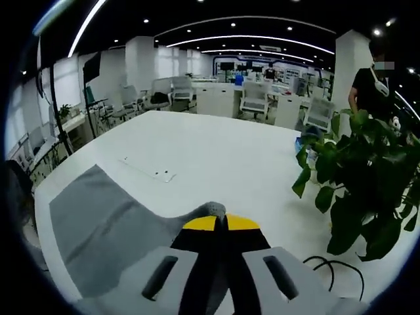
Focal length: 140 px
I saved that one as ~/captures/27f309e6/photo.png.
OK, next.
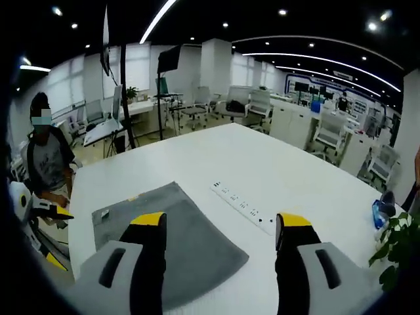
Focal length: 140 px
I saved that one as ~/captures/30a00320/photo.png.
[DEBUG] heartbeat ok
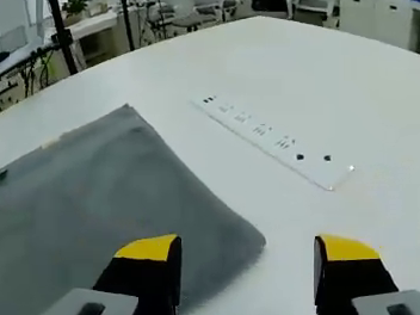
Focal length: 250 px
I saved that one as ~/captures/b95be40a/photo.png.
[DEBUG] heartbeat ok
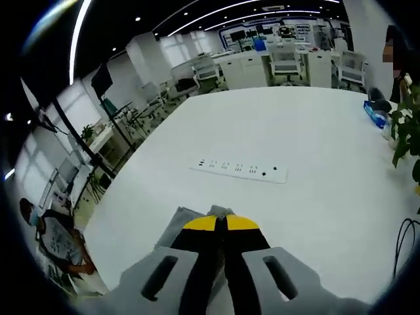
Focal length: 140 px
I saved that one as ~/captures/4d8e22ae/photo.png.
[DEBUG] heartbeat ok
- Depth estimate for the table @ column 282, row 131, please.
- Around 43 centimetres
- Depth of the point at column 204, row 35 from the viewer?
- Around 504 centimetres
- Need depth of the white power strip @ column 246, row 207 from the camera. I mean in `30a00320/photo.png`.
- Around 40 centimetres
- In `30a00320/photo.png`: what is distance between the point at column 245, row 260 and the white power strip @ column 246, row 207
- Around 17 centimetres
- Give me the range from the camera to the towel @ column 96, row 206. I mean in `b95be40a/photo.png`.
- Around 28 centimetres
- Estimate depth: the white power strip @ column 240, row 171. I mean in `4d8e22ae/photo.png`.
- Around 38 centimetres
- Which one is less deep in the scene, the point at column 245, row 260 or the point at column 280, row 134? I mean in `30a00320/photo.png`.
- The point at column 245, row 260
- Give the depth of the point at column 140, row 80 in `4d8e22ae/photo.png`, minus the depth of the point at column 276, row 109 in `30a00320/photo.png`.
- 149 centimetres
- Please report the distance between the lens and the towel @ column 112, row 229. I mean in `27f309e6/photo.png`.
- Around 24 centimetres
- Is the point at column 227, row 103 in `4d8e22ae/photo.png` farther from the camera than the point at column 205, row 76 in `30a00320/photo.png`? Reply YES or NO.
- NO
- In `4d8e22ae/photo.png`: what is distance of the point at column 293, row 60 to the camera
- Around 165 centimetres
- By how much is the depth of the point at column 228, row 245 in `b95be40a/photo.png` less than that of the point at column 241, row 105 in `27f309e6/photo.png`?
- 222 centimetres
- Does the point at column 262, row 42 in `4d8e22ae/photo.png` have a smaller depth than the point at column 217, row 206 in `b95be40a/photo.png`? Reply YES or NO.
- NO
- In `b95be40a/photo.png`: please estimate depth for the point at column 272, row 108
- Around 38 centimetres
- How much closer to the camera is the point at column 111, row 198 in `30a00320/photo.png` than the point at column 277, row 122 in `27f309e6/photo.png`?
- 199 centimetres
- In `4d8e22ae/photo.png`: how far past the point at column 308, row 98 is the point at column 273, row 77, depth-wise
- Around 194 centimetres
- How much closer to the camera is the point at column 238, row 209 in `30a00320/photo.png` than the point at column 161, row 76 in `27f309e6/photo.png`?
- 427 centimetres
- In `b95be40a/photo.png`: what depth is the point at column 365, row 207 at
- Around 22 centimetres
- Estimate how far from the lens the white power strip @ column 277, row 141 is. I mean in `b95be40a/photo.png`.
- Around 32 centimetres
